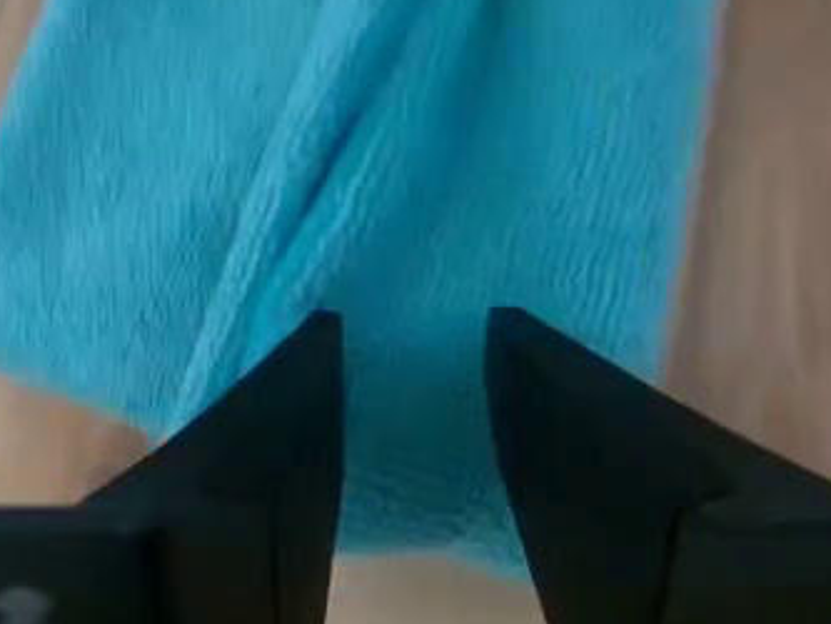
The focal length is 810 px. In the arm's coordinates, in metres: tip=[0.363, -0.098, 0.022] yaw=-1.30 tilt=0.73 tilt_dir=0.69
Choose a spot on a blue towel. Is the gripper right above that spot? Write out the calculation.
Blue towel: pixel (358, 101)
Where the gripper would land: (416, 349)
Error right in the image: about -0.006 m
Error up in the image: about 0.036 m
Image right, in the arm's axes = (cos(yaw), sin(yaw)) = (cos(-1.30), sin(-1.30)) = (0.267, -0.964)
Image up, in the arm's axes = (-sin(yaw), cos(yaw)) = (0.964, 0.267)
Move = error right * image right + error up * image up = -0.006 * (0.267, -0.964) + 0.036 * (0.964, 0.267) = (0.033, 0.015) m
Goal = tip + move = (0.363, -0.098) + (0.033, 0.015) = (0.396, -0.083) m
Distance to move = sqrt(0.033^2 + 0.015^2) = 0.036 m
Lined up (within 0.02 m)? 0.036 >= 0.02, so no
